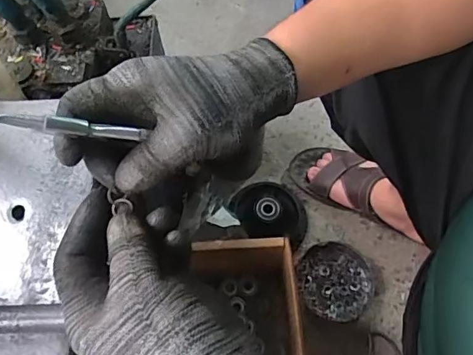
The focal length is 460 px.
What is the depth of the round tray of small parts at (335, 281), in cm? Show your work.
Opposite edges: (335, 241), (335, 322)
Actual span ≈ 13.7 cm
Span in pixels = 322 - 241 = 81 px
Depth = focal length * actual span / span in pixels = 460 * 13.7 / 81 = 77.8 cm
